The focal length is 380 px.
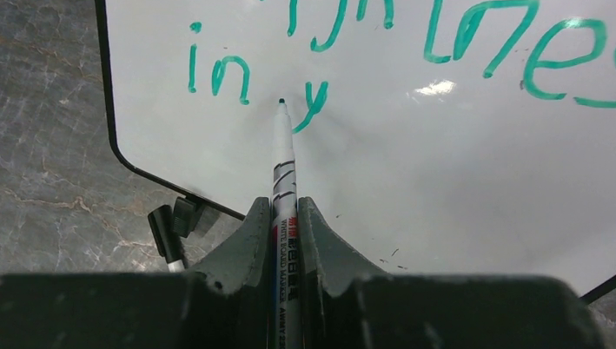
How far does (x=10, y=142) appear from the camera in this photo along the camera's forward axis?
0.913ft

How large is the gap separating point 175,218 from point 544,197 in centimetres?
21.2

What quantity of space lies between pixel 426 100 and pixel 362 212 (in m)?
0.078

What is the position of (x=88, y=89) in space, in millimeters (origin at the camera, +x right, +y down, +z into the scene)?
(-174, -67, 285)

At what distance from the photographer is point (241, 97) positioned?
196 millimetres

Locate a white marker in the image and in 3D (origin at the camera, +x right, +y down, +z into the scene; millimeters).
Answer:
(282, 161), at (-10, -5, 148)

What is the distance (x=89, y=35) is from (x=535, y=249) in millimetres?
346

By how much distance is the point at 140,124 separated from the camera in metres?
0.227

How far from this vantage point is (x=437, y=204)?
203 mm

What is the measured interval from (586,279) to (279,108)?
18.5 cm

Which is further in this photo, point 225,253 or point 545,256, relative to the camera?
point 545,256

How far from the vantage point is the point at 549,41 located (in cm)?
14.3

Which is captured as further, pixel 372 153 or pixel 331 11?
pixel 372 153

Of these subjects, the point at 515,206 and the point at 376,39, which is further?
the point at 515,206

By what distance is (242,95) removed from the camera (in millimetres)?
195

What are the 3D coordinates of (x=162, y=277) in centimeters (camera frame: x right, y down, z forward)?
(-1.4, 1.0, 3.6)

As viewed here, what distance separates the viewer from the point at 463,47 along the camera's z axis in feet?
0.500

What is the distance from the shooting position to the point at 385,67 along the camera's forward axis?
166 millimetres
